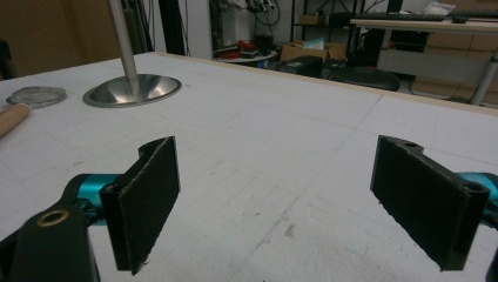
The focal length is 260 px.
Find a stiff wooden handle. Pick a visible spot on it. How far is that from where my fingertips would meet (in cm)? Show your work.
Where the fingertips would meet: at (269, 155), depth ≈ 11.2 cm
Stiff wooden handle: at (15, 113), depth ≈ 30.6 cm
Ahead = object depth - fingertip depth = 30.6 - 11.2 = 19.4 cm
Right of the fingertips ≈ -29.0 cm
Down from the fingertips ≈ -3.9 cm
Straight-line distance = √(ahead² + right² + down²) = √(19.4² + (-29.0)² + (-3.9)²) = 35.1 cm
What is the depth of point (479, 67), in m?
1.45
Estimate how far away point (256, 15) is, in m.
3.70
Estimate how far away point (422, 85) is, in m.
2.02
